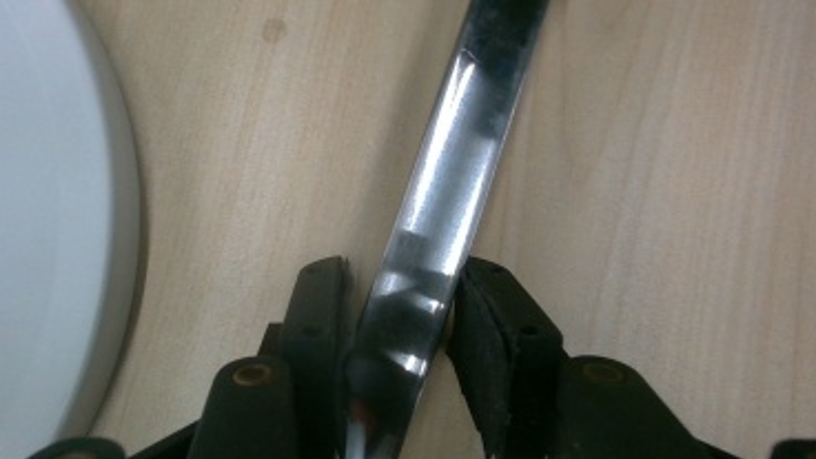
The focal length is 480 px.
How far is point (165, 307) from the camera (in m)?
0.115
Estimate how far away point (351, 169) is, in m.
0.118
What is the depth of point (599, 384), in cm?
6.5
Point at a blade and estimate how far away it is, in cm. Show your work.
Pixel: (404, 313)
Edge pixels: (387, 250), (457, 273)
Size in the image = √((457 - 387)² + (273 - 250)²) = 74 px
Real size ≈ 1.4 cm
Depth = focal length × real size / size in the image = 480 × 1.4 / 74 = 9.1 cm
